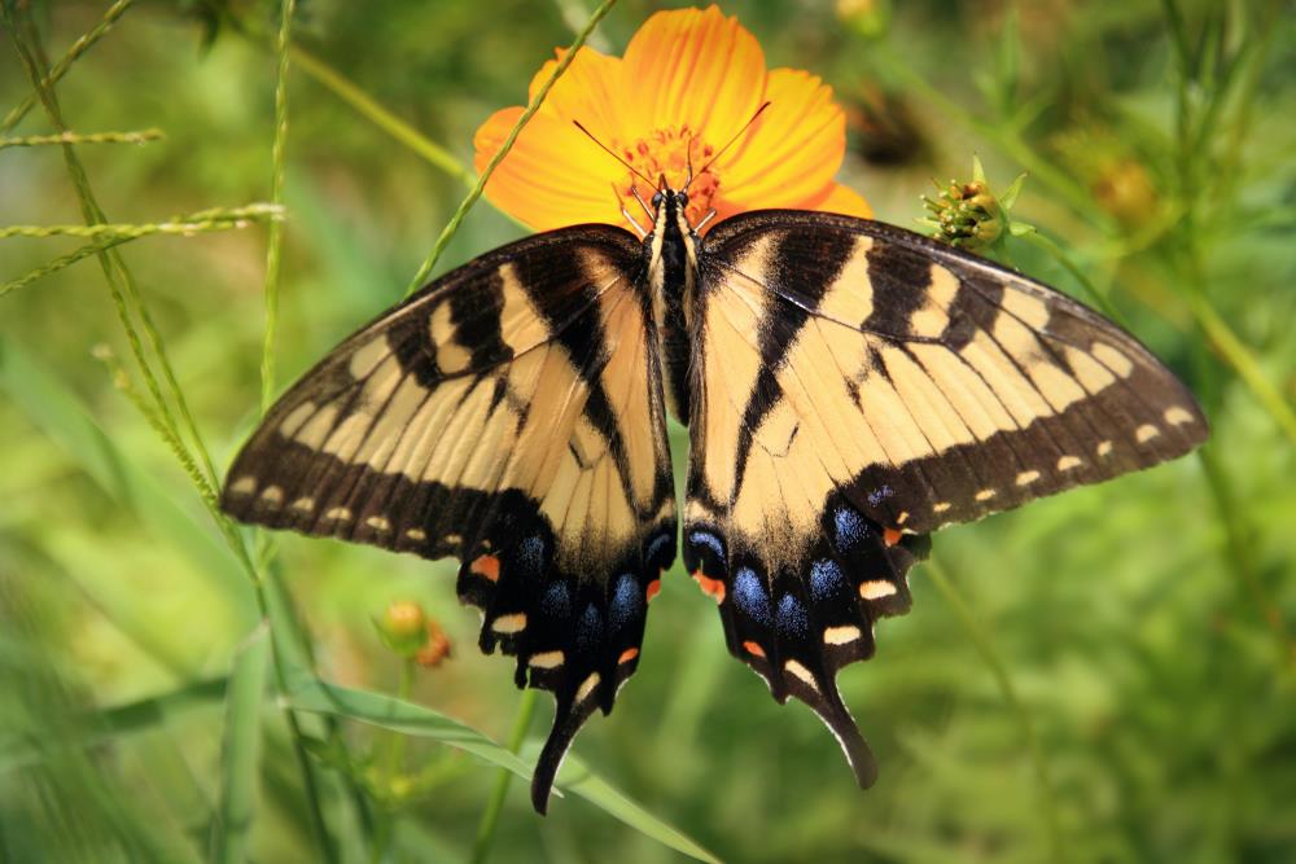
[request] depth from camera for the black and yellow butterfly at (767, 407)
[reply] 8.0 inches
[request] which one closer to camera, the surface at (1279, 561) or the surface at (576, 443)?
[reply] the surface at (576, 443)
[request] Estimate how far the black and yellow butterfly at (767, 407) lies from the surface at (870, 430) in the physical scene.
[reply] 0.5 inches
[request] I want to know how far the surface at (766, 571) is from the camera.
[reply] 8.2 inches
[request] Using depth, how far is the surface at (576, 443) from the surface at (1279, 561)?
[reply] 3.8 inches
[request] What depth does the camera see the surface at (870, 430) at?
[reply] 7.7 inches
